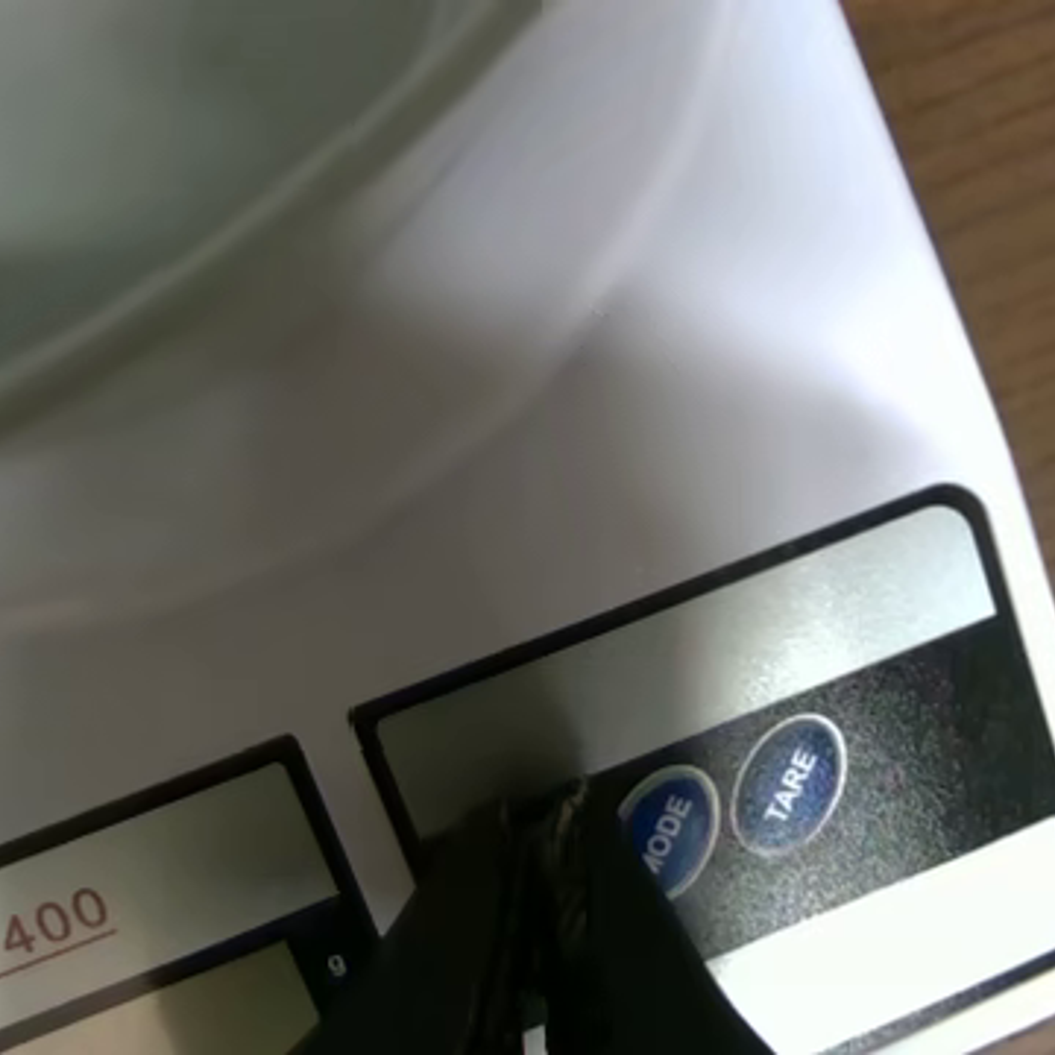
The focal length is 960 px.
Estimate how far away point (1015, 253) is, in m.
0.122
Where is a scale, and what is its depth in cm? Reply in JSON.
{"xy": [27, 810], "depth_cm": 9.0}
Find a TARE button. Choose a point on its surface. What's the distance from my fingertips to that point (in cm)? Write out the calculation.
Where the fingertips would meet: at (538, 864), depth ≈ 9.5 cm
TARE button: at (789, 786), depth ≈ 9.9 cm
Forward = object depth - fingertip depth = 9.9 - 9.5 = 0.4 cm
Right of the fingertips ≈ 2.6 cm
Down from the fingertips ≈ -0.7 cm
Straight-line distance = sqrt(forward^2 + right^2 + down^2) = sqrt(0.4^2 + 2.6^2 + (-0.7)^2) = 2.7 cm
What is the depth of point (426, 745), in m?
0.094
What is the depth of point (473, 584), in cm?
9.4
